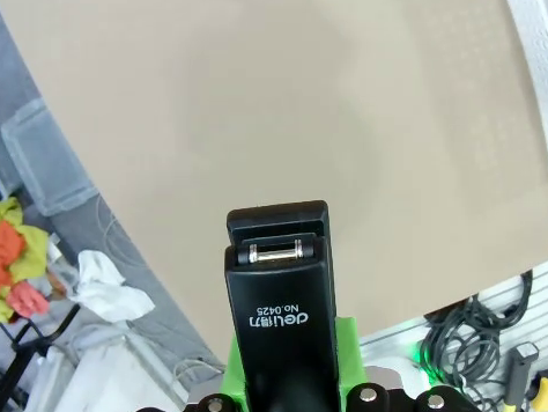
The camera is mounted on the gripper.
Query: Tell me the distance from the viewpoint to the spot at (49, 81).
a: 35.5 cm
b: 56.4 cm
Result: a
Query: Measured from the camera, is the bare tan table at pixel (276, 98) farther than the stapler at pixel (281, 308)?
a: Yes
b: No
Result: a
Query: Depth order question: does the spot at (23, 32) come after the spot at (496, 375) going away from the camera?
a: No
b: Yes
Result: a
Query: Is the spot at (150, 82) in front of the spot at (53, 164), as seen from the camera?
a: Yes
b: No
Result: a
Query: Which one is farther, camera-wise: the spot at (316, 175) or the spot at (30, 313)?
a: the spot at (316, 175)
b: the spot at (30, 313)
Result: b
